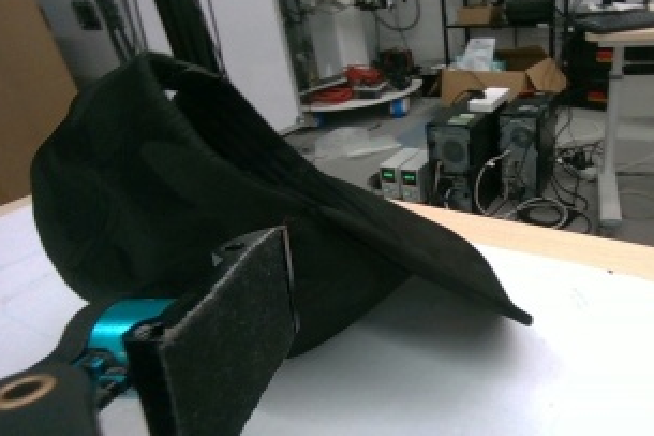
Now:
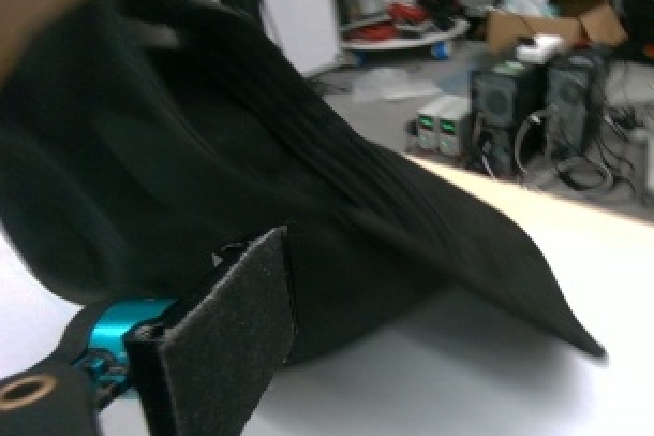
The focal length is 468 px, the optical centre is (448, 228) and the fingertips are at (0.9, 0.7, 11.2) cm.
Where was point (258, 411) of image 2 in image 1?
[257, 409]
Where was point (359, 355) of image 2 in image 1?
[336, 353]
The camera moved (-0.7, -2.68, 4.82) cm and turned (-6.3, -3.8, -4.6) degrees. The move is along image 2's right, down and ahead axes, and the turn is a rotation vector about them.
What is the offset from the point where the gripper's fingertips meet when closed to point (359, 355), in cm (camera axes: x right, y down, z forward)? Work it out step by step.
In image 1: (336, 353)
Lens distortion: small
Without the rotation = (336, 353) rotated by (6.3, 3.8, 4.6) degrees = (363, 290)
Parallax in y = 290 − 355 = -65 px
Pixels from centre = 290 − 228 = 62 px
Depth = (focal length × move down − pixels from centre × move ahead) / parallax = (468 × (-2.68) − 62 × 4.82) / (-65) = (-1254.24 − 298.84) / (-65) = -1553.08 / (-65) = 23.9 cm
Right of the camera = (x − centre x) × depth / focal length = (359 − 448) × 23.9 / 468 = -4.5 cm
Down from the camera = (y − centre y) × depth / focal length = (355 − 228) × 23.9 / 468 = 6.5 cm
From the fingertips = (right, down, depth) − fingertips = (-4.5, 6.5, 23.9) − (0.9, 0.7, 11.2) = (-5.4, 5.8, 12.7) cm
Between the fingers? no
